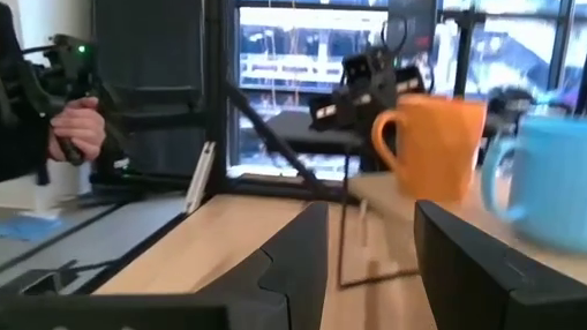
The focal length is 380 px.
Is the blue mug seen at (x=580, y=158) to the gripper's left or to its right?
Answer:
right
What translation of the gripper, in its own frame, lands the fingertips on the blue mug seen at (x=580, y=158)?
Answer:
right 0.150 metres; down 0.036 metres; forward 0.136 metres
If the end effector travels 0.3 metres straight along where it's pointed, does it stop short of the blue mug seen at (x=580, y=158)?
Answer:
no
